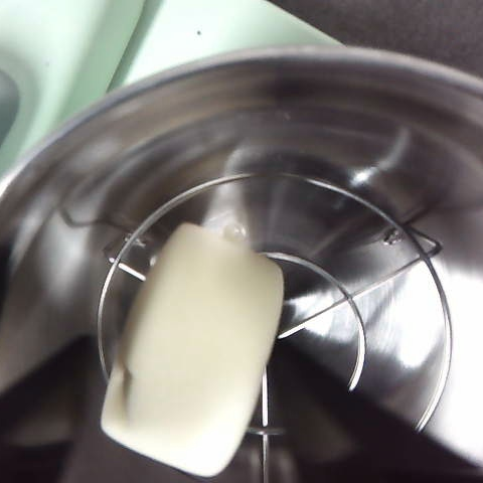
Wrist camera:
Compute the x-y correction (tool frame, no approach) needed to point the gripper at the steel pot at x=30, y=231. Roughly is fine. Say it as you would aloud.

Left: thirty-four millimetres, up: thirty-seven millimetres

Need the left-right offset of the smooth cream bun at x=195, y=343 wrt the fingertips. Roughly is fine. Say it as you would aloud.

Right: three millimetres

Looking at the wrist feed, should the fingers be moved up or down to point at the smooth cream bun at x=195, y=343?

Up

